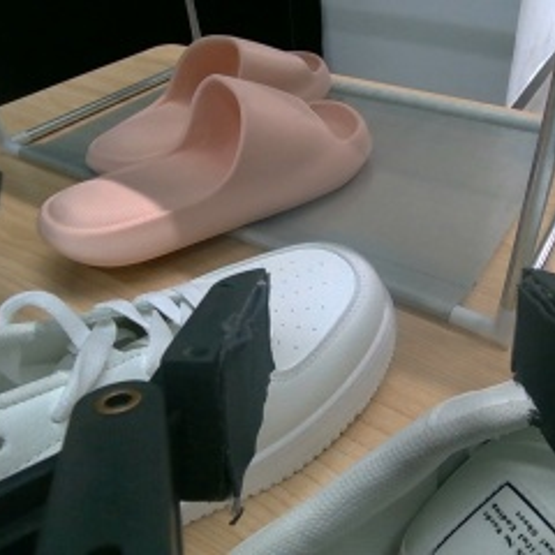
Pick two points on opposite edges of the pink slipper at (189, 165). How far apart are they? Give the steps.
True span ≈ 23.2 cm
Edges: (41, 222), (346, 105)
Span in the image = √((346 - 41)² + (222 - 105)²) = 327 px
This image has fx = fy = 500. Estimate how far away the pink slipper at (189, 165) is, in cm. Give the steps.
Distance = focal length · true span / span in the image = 500 · 23.2 / 327 = 35.5 cm
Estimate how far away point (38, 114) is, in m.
0.530
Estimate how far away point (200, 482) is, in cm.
7.6
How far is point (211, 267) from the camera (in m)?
0.334
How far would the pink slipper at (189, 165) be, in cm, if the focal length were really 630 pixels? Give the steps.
Distance = focal length · true span / span in the image = 630 · 23.2 / 327 = 44.7 cm
